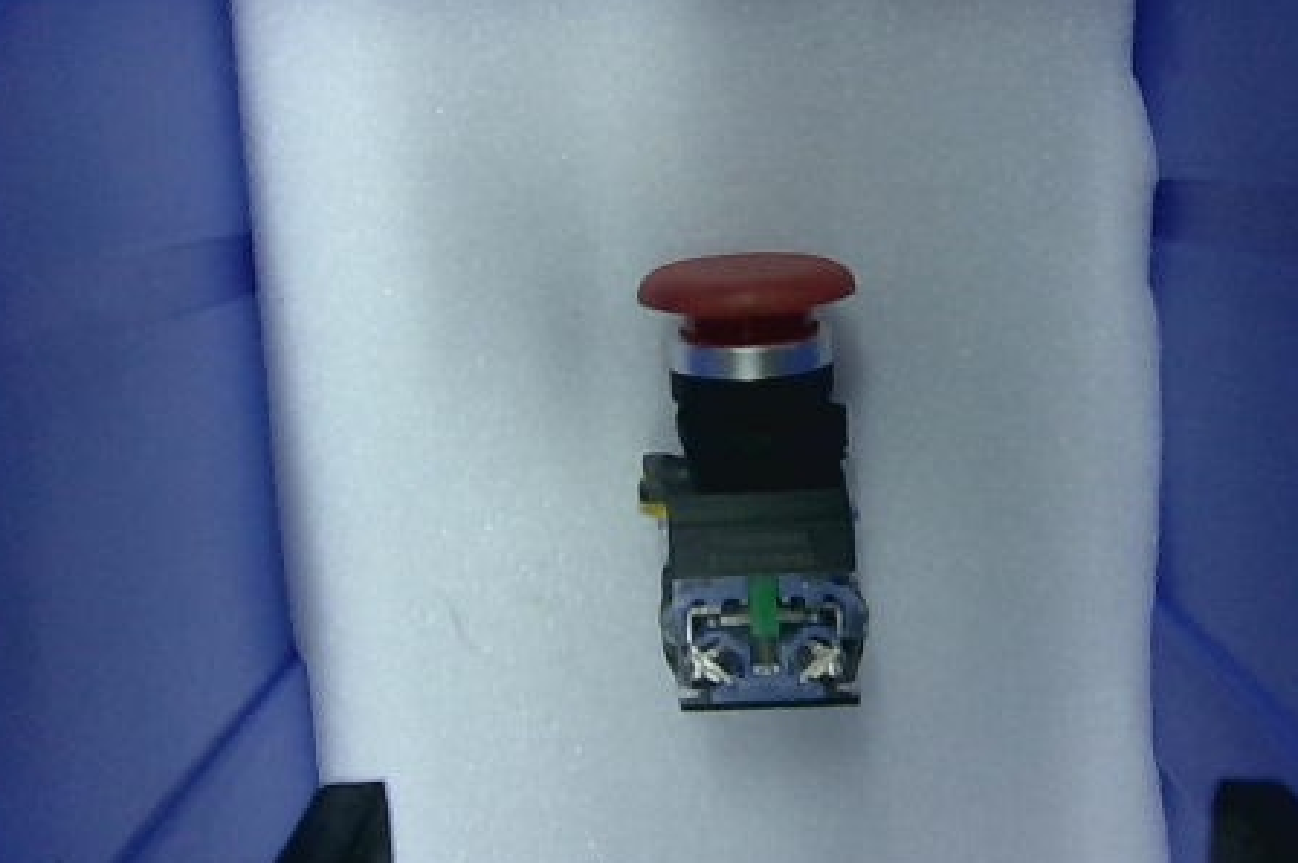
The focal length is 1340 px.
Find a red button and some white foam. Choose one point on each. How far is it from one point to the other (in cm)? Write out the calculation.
Red button: pixel (757, 467), depth ~ 23.5 cm
White foam: pixel (438, 262), depth ~ 25.6 cm
Gap across the image ~ 7.1 cm
Depth gap = 25.6 - 23.5 = 2.1 cm
Distance = sqrt(gap across the image**2 + depth gap**2) = sqrt(7.1**2 + 2.1**2) = 7.4 cm
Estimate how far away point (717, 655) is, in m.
0.240
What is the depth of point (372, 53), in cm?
25.1
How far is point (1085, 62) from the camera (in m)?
0.253
